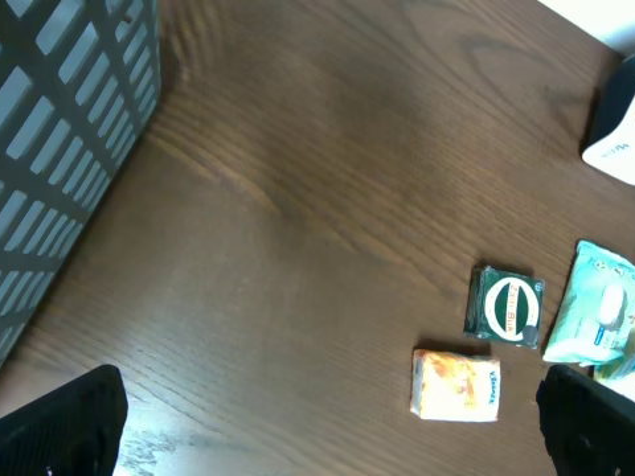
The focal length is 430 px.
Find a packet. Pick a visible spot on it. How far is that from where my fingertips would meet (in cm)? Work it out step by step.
Where the fingertips would meet: pixel (324, 391), depth ~ 9.5 cm
Packet: pixel (609, 286), depth ~ 39.7 cm
Ahead = object depth - fingertip depth = 39.7 - 9.5 = 30.2 cm
Right of the fingertips ~ 26.3 cm
Down from the fingertips ~ 1.0 cm
Total distance = sqrt(ahead**2 + right**2 + down**2) = sqrt(30.2**2 + 26.3**2 + 1.0**2) = 40.1 cm
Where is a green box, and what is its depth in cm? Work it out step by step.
Location: (506, 292)
Opposite edges: (470, 299), (539, 312)
Apparent size = sqrt((539 - 470)**2 + (312 - 299)**2) = 70 px
True size ~ 6.5 cm
Distance = focal length * true size / apparent size = 430 * 6.5 / 70 = 39.9 cm
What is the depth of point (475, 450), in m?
0.382
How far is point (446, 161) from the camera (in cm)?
41.5
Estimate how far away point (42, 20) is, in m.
0.158
